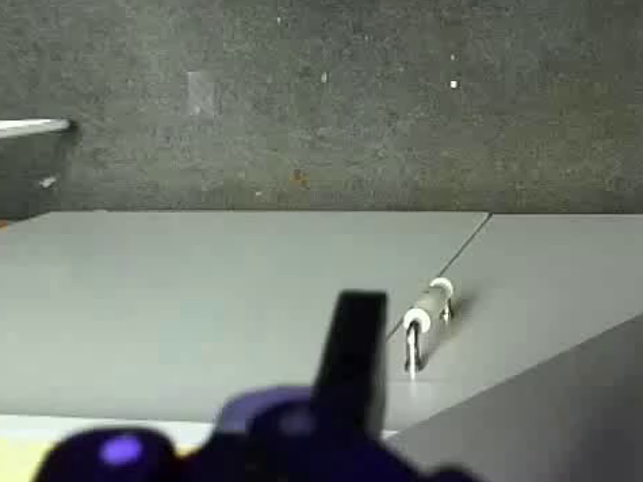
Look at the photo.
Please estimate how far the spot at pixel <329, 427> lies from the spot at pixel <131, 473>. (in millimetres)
23 millimetres
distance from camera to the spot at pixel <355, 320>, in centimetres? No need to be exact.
14 centimetres
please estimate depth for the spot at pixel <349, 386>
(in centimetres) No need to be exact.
13 centimetres
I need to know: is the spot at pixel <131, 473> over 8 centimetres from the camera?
yes
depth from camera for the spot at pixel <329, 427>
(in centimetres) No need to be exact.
12 centimetres
